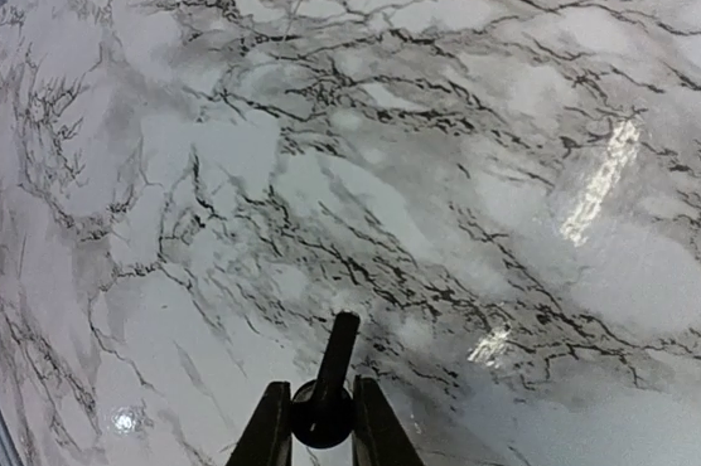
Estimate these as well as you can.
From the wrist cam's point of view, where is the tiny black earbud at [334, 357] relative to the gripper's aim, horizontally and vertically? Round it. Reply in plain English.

You'd go 0 cm to the right and 1 cm up.

